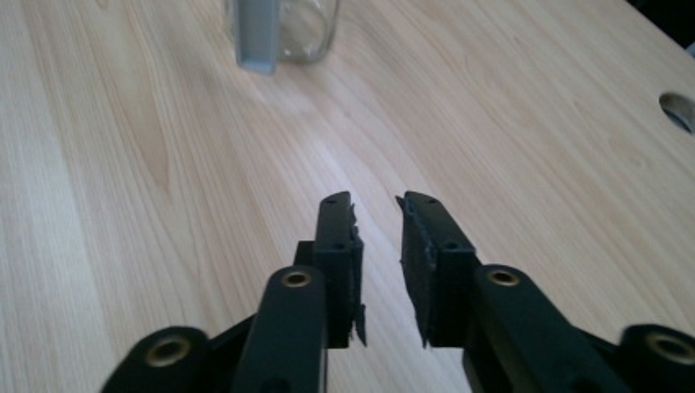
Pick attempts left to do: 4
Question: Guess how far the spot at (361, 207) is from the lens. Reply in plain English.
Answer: The spot at (361, 207) is at a depth of 20.0 centimeters.

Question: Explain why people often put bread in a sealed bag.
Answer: A sealed bag helps keep the bread from drying out and going stale.

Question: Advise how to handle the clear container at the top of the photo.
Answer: Grip it gently and steadily.

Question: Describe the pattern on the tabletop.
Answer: The tabletop has a light wood-grain pattern with long, streaky lines.

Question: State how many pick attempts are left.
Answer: 4 pick attempts

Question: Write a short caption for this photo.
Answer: A black robotic gripper reaches over a wooden table with a clear container near the far side.

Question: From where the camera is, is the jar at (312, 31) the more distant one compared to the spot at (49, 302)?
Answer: Yes.

